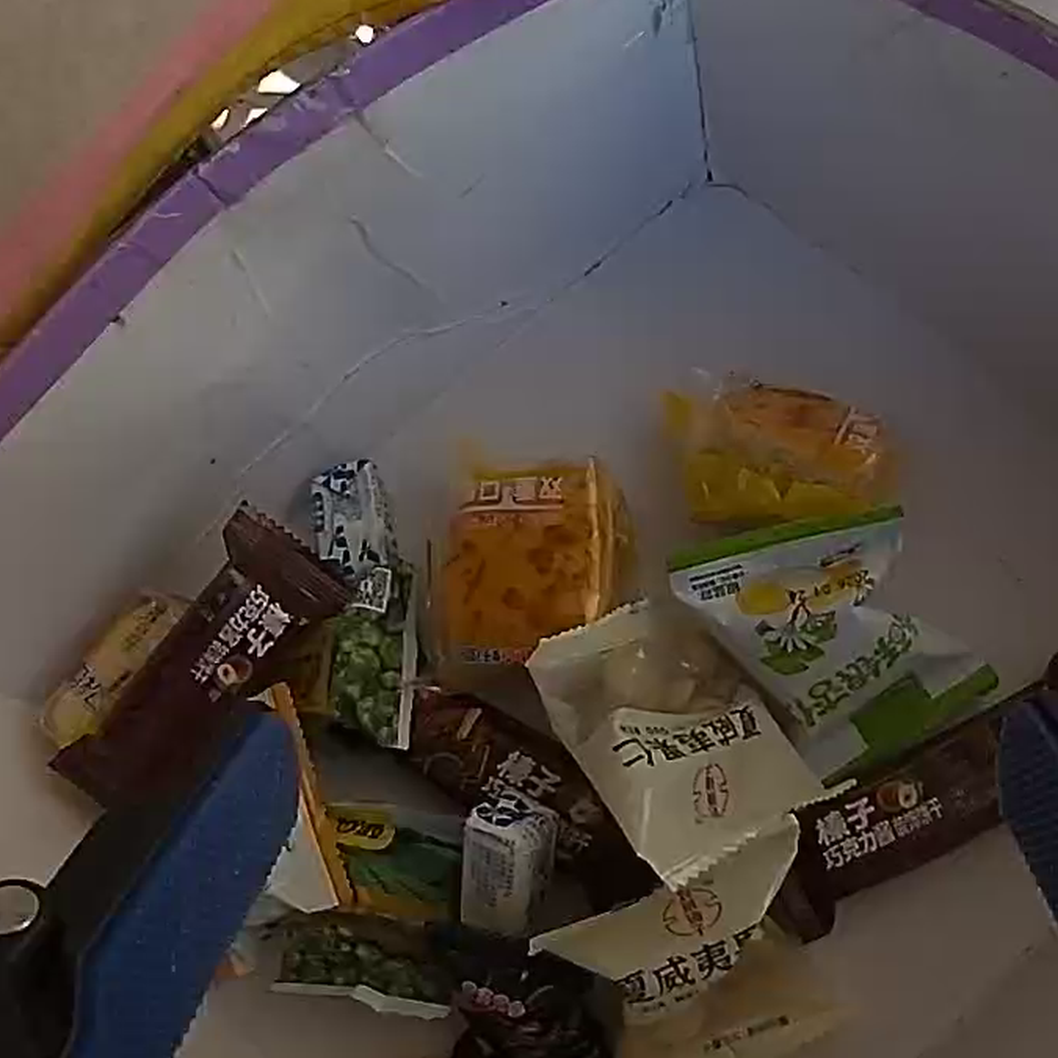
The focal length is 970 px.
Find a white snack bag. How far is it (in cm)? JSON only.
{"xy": [668, 729], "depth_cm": 21.4}
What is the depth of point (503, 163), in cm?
25.5
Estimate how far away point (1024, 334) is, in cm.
24.8
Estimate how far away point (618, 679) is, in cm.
22.1
